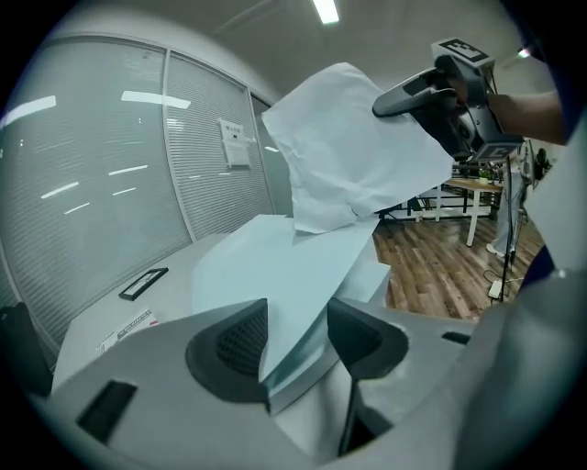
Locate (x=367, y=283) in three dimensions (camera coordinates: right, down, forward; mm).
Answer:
(91, 64, 159)

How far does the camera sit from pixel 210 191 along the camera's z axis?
96.9cm

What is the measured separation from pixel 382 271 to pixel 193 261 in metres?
0.65

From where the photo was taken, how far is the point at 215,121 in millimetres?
938

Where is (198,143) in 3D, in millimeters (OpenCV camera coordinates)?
(-751, -690, 834)

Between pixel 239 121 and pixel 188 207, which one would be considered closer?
pixel 188 207

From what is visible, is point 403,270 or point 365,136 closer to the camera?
point 365,136

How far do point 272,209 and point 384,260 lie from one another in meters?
1.46

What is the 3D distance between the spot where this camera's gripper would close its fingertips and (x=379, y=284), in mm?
105

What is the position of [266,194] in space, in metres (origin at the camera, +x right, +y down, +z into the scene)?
(-0.362, -0.479, 1.663)

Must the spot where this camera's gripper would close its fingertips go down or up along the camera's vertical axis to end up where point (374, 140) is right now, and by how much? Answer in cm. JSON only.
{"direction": "up", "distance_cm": 17.1}

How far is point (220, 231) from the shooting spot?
1.05 meters

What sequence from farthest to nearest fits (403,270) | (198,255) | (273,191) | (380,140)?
(273,191) → (403,270) → (198,255) → (380,140)

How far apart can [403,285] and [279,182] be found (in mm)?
2020

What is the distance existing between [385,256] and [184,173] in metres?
1.99

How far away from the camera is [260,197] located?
156.9 cm

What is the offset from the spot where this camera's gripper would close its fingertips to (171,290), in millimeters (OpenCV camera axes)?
(-381, 121, 208)

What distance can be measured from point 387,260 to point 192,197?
6.096 feet

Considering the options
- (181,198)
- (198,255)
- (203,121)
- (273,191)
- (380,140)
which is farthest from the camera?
(273,191)

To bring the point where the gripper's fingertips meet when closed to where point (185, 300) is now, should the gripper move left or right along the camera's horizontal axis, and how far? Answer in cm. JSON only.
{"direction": "left", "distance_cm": 28.2}

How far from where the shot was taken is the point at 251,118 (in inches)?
54.59

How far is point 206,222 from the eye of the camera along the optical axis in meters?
0.94

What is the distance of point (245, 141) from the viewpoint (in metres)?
1.30

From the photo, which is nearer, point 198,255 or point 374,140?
point 374,140

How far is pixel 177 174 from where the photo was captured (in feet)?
2.35

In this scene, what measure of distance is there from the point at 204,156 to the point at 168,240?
0.70m

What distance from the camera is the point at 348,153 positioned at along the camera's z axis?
156 mm
